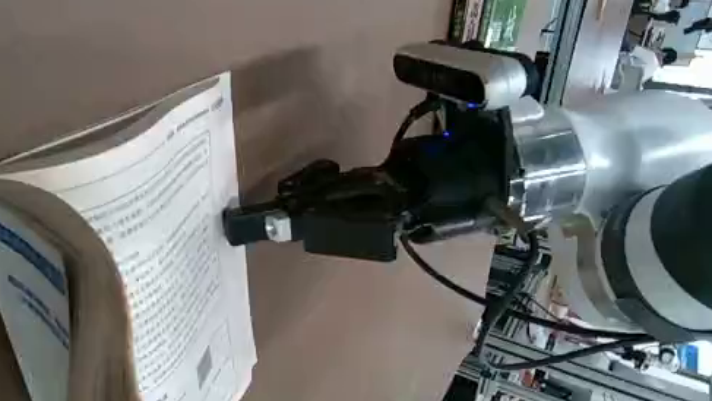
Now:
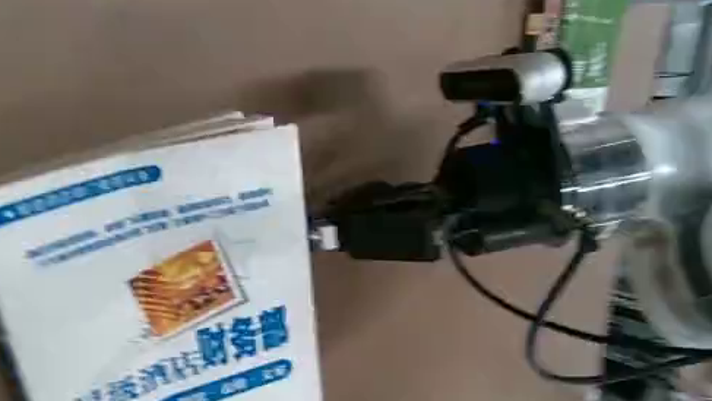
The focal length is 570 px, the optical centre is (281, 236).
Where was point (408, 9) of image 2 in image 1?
out of view
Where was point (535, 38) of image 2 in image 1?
out of view
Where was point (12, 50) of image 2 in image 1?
[22, 12]
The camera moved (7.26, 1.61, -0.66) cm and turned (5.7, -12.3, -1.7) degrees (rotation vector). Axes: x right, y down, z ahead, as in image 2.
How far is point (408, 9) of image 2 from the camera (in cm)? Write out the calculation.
Same point in image 1: out of view, so can't triangulate
Depth by eye ≈ 46.4 cm
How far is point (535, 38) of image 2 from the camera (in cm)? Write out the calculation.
Same point in image 1: out of view, so can't triangulate
Depth by eye ≈ 60.6 cm
